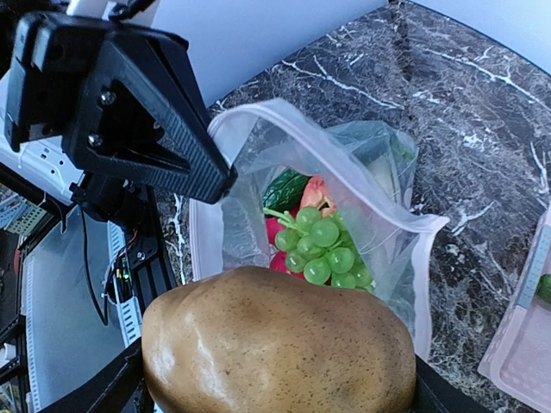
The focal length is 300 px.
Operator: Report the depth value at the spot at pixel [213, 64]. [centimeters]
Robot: 54.0 centimeters.
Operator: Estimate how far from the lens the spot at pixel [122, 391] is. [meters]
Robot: 0.065 meters.
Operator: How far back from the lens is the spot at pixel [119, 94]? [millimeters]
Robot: 104 millimeters.
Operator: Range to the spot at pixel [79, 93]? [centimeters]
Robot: 10.1 centimeters.
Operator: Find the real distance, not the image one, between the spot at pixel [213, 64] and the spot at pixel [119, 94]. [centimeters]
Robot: 50.1 centimeters.
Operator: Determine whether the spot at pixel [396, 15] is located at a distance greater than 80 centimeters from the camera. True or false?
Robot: False.
